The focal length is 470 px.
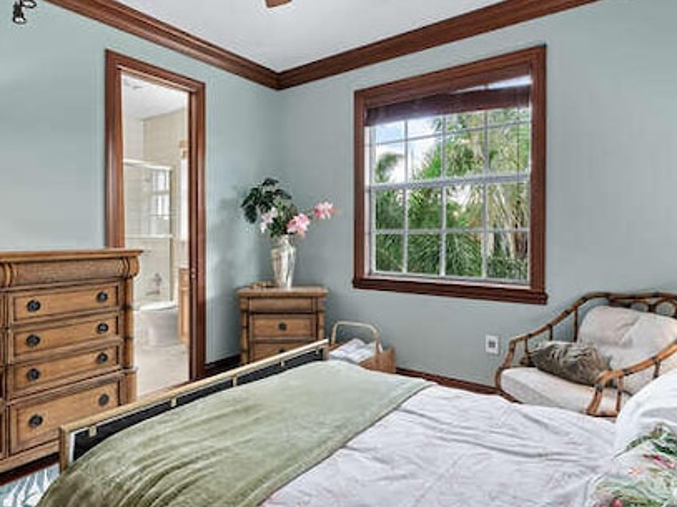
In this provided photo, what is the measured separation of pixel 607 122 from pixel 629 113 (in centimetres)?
11

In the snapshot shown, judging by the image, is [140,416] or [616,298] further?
[616,298]

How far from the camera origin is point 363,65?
384cm

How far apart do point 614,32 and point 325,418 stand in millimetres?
2820

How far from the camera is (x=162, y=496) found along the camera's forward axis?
103 centimetres

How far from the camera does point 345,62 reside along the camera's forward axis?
3891mm

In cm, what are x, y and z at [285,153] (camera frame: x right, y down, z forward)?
(-51, -93, 435)

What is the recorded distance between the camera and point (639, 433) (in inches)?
47.5

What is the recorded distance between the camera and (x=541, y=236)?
3183 mm

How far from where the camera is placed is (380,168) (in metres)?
3.99

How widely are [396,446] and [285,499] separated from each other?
1.35ft

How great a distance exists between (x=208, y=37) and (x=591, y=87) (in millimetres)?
2613

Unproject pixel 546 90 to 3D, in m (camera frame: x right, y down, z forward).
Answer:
(1.30, -1.04, 3.14)

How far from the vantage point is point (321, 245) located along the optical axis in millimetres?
4154

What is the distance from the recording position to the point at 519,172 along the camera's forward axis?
3.39 m

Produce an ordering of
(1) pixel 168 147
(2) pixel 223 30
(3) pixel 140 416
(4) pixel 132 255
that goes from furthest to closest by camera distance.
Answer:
(1) pixel 168 147 > (2) pixel 223 30 > (4) pixel 132 255 > (3) pixel 140 416

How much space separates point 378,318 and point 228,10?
2.52 meters

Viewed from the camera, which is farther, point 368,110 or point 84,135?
point 368,110

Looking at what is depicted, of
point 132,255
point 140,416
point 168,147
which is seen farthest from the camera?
point 168,147

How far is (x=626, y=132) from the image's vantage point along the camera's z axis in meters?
2.91

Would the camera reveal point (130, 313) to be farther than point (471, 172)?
No

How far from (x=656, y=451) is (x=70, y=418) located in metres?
2.38

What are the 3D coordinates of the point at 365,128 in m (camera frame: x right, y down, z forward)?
(0.20, -1.03, 3.92)
